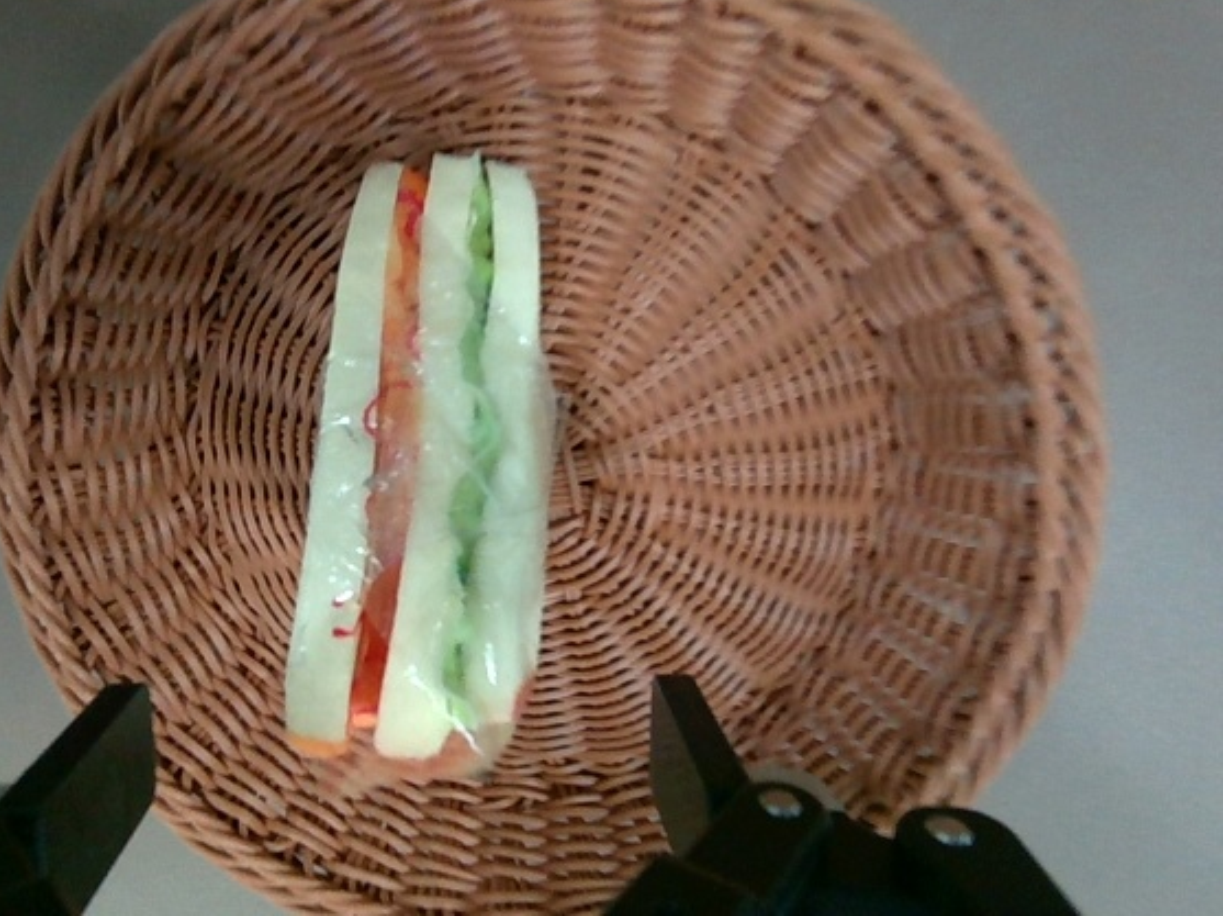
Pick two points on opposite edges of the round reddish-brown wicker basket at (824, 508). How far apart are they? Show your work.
Physical size ≈ 29.1 cm
Edges: (5, 558), (1062, 247)
Size in pixels = √((1062 - 5)² + (558 - 247)²) = 1102 px
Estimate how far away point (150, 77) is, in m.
0.211
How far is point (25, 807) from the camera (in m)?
0.109
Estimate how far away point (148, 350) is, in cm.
25.7
